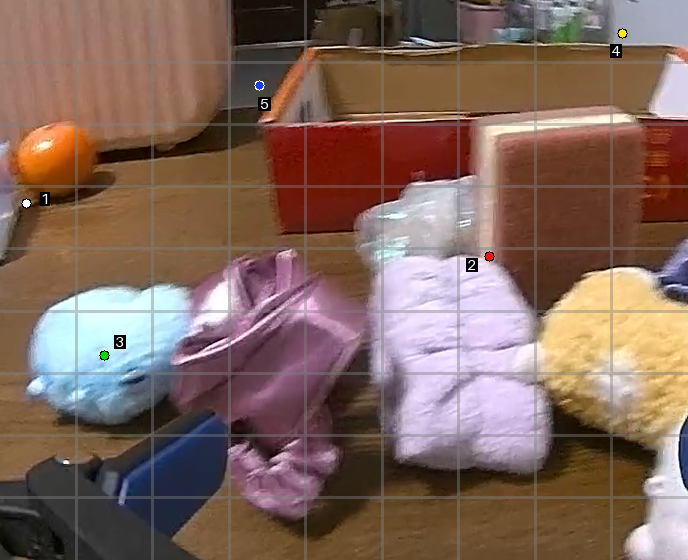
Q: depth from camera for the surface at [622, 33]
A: 1882 mm.
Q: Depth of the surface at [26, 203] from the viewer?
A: 525 mm.
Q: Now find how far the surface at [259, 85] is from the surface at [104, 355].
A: 3664 mm.
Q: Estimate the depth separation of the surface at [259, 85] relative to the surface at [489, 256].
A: 3455 mm.
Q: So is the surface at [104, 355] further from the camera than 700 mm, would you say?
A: No.
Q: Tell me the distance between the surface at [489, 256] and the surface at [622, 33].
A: 1881 mm.
